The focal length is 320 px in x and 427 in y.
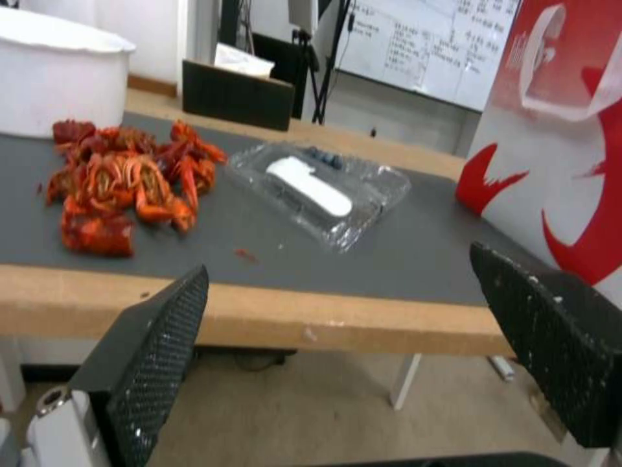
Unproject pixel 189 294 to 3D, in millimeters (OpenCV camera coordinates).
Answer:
(-40, 14, 104)

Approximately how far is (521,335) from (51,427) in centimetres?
11.3

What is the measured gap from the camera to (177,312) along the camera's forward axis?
0.096 m

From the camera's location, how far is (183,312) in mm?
100

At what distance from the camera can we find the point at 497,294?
10.1 centimetres

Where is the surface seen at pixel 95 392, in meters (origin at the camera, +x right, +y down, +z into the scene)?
(-0.045, 0.025, 0.065)

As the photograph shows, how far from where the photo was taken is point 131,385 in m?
0.071

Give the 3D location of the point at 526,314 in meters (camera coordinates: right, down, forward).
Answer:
(0.060, 0.016, 0.087)

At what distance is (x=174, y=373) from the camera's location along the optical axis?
0.092m

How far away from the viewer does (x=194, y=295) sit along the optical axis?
108 mm

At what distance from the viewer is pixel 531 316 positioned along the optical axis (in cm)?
8.5

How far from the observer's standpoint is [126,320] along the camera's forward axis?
0.085m

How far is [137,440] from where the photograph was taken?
0.242 ft
